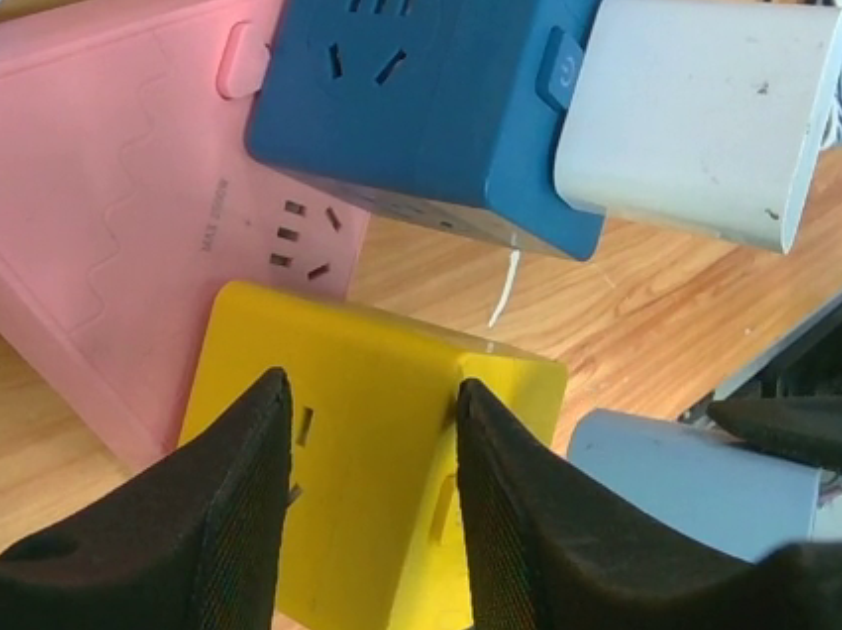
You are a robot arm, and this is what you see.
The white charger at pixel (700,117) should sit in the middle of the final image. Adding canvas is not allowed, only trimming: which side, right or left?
left
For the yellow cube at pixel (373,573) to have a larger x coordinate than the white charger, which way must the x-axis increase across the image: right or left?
left
